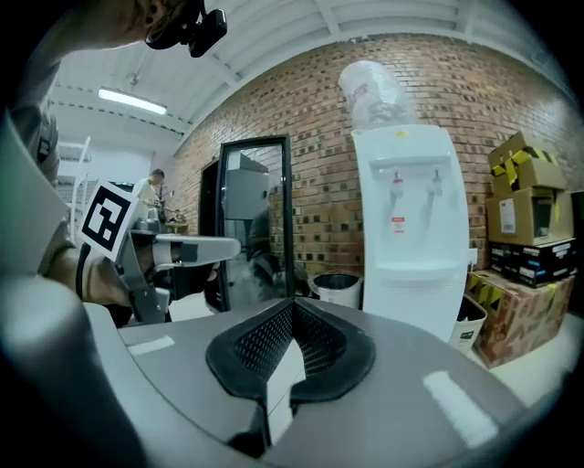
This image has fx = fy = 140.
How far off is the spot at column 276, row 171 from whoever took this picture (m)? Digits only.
0.640
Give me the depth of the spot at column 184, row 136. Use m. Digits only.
2.188
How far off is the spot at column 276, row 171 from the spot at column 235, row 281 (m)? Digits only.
0.589
